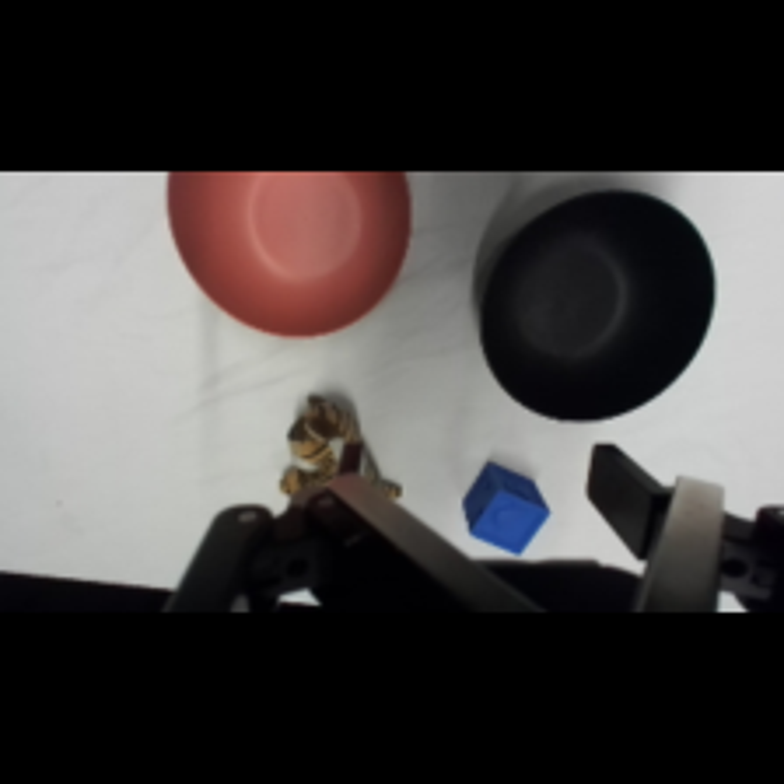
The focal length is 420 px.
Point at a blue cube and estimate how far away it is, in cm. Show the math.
Pixel: (505, 509)
Endpoints: (489, 541), (522, 475)
Apparent span = sqrt((522 - 489)^2 + (541 - 475)^2) = 74 px
Real span: about 7.2 cm
Distance = focal length * real span / apparent span = 420 * 7.2 / 74 = 40.9 cm
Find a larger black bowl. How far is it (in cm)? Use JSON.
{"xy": [596, 302], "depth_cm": 37.5}
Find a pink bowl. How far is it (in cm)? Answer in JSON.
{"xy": [288, 246], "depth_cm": 36.0}
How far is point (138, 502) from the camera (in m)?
0.448
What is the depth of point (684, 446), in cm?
42.7
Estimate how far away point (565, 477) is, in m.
0.438
